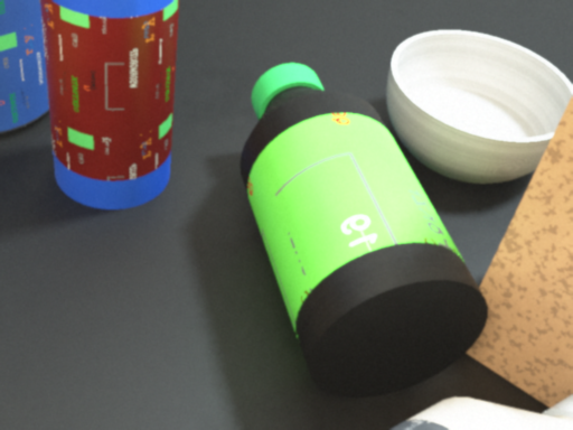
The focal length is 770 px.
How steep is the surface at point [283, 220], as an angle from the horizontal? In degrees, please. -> around 66°
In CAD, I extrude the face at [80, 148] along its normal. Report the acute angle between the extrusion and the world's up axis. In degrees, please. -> around 90°
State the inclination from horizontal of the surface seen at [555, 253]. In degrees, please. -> around 90°
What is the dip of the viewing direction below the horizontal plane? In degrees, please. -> around 43°
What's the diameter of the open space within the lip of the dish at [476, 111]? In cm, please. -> around 8.1 cm
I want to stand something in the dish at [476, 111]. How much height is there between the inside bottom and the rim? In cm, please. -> around 2.7 cm
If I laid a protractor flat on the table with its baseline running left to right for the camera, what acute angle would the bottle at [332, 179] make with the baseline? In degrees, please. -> around 74°
